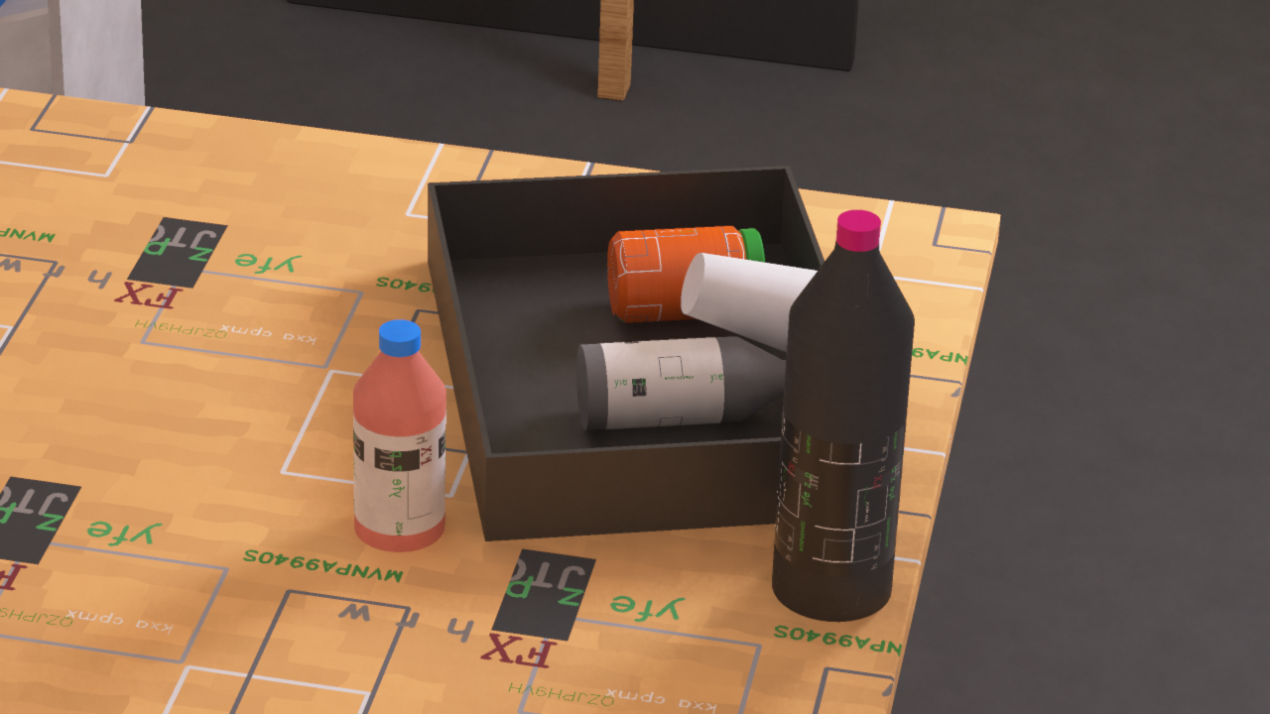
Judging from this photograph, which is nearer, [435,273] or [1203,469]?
[435,273]

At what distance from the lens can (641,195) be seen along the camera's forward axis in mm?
3194

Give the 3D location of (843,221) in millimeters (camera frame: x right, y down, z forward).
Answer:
(144, -93, 2668)

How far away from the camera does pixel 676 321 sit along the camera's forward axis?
10.271 ft

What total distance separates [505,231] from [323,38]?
1.781 m

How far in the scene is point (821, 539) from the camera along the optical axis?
108.84 inches

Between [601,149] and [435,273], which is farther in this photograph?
[601,149]

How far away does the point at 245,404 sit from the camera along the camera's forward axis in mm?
3014

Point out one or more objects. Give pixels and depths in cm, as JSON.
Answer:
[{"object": "bottle", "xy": [675, 382], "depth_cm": 296.1}]

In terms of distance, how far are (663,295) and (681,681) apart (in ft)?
1.470

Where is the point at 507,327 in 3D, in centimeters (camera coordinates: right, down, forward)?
(-10.2, -2.3, 311.5)

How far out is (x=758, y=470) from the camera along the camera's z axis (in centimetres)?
287.3

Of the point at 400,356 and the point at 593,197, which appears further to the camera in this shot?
the point at 593,197

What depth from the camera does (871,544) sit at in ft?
9.095

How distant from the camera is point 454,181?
316.4cm

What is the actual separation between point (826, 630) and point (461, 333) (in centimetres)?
38.9

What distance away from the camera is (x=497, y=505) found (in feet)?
9.365

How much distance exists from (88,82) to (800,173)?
0.869 m
